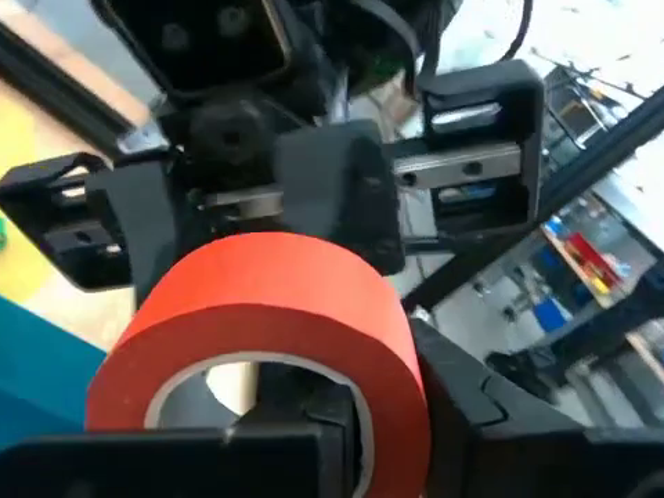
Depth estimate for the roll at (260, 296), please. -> 7.0 cm.
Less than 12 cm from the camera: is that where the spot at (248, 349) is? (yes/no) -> Yes.
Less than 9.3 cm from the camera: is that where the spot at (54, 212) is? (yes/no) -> No.
